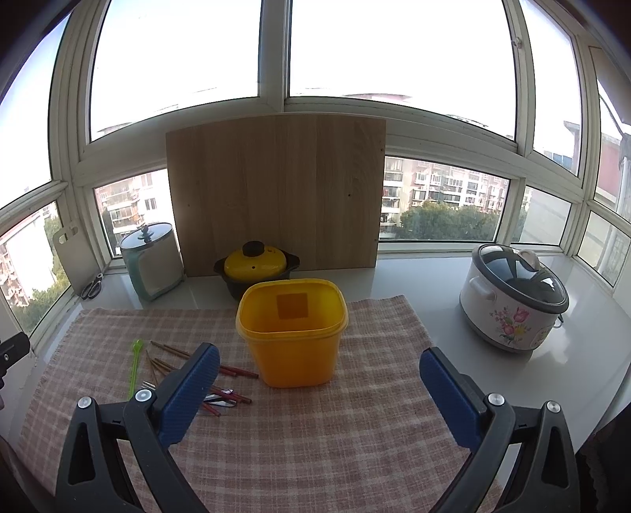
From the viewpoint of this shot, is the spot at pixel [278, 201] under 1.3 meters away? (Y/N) Y
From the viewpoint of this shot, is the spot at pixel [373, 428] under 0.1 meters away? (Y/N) N
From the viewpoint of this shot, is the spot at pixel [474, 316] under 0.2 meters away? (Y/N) N
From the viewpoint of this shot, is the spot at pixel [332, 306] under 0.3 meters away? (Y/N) N
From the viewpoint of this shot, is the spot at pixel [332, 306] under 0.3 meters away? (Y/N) N
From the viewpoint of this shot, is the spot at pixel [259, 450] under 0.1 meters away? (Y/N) N
